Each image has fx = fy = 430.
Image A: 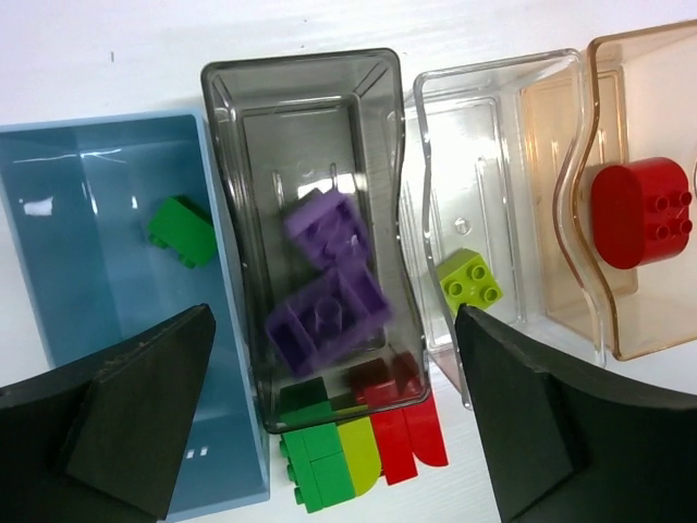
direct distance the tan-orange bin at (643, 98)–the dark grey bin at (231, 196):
10.4 inches
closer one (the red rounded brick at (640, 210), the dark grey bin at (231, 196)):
the dark grey bin
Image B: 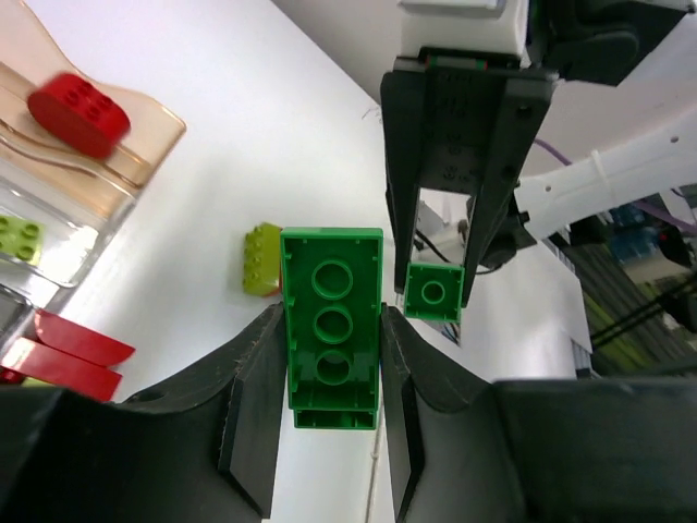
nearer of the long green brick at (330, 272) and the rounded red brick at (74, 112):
the long green brick
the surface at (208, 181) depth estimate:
16.5 inches
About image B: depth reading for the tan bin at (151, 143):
14.2 inches
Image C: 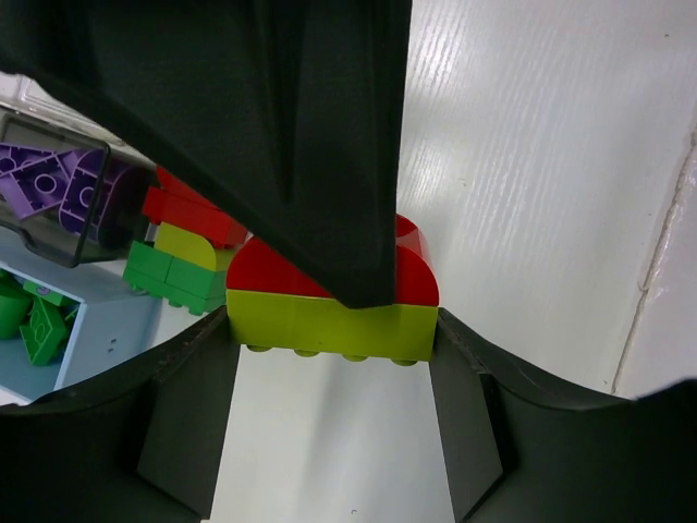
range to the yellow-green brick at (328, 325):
5.0 inches
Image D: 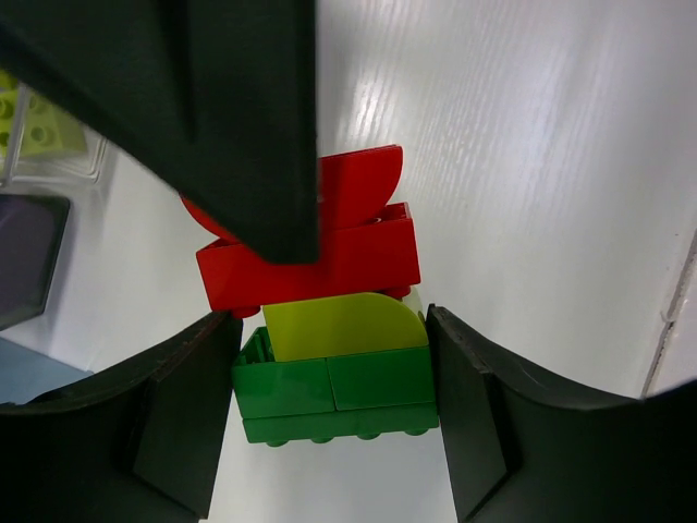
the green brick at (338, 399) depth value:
5.1 inches
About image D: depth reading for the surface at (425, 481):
9.8 inches
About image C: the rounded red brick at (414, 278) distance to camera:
4.8 inches
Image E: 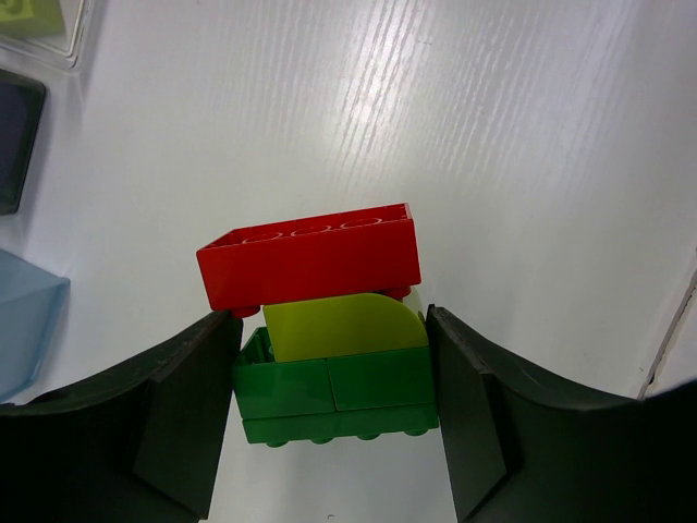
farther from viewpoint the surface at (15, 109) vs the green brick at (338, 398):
the surface at (15, 109)
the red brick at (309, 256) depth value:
4.6 inches
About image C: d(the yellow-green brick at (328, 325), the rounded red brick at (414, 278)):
1.2 inches
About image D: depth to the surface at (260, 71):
2.7 inches
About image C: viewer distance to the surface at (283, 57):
2.9 inches
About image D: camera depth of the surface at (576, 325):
9.1 inches
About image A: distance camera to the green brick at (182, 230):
7.8 inches
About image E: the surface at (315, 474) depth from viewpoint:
9.6 inches
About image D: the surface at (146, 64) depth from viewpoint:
2.6 inches
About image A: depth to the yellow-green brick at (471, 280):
9.6 inches
